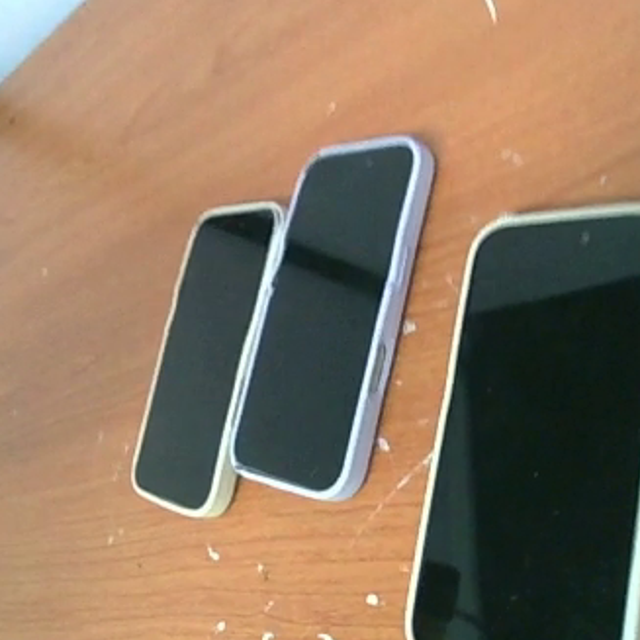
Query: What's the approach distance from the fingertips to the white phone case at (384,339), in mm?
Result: 184 millimeters.
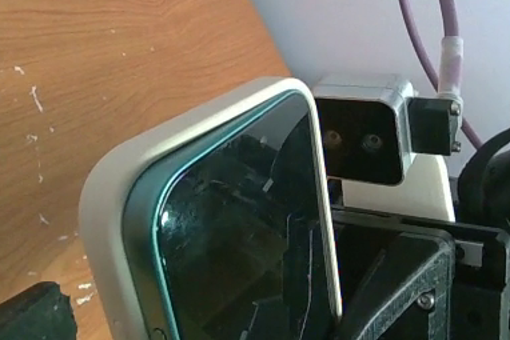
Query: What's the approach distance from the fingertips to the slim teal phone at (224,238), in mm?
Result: 22 millimeters.
